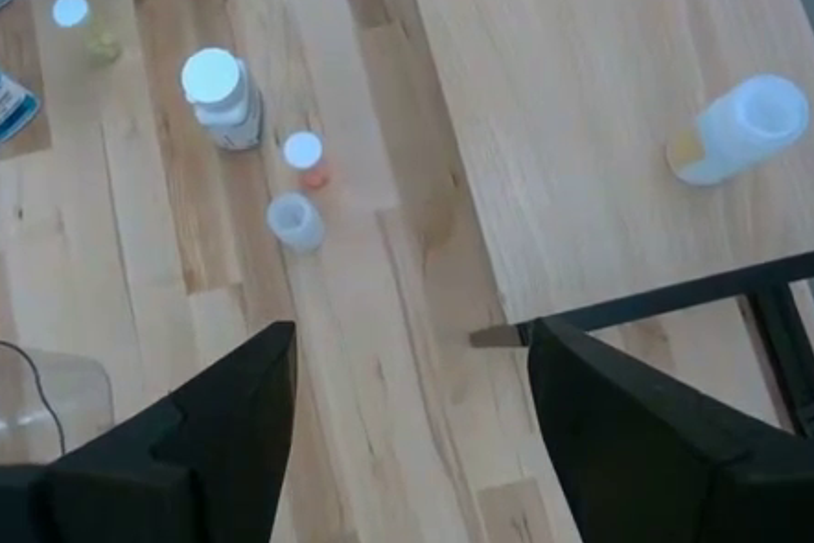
Input: Is it more than 0.2 metres in a straight line from the gripper's fingertips to the small pale translucent bottle located at (76, 19)? (Y/N)
Output: Y
Input: Is the white medicine bottle located at (223, 94) left or right of the fingertips from this viewpoint?
Output: left
